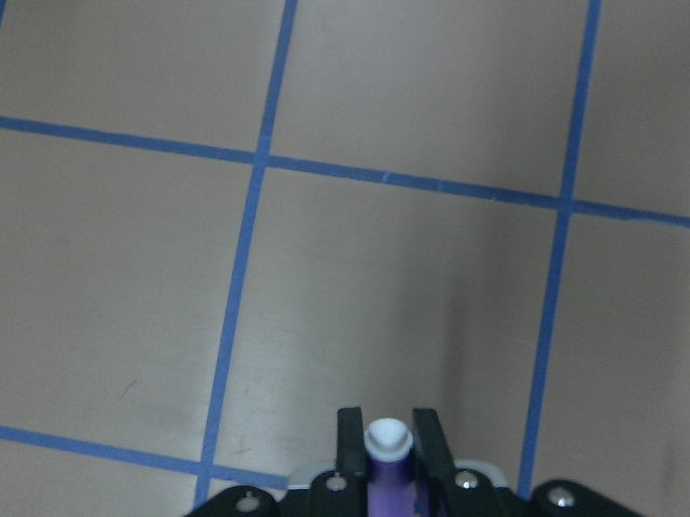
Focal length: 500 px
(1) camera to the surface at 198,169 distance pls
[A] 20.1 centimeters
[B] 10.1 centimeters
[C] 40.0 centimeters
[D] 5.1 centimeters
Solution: C
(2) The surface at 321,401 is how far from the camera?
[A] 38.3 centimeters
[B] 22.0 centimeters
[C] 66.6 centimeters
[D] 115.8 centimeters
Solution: A
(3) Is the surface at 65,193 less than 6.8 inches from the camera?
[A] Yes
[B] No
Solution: B
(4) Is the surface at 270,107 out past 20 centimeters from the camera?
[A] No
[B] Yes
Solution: B
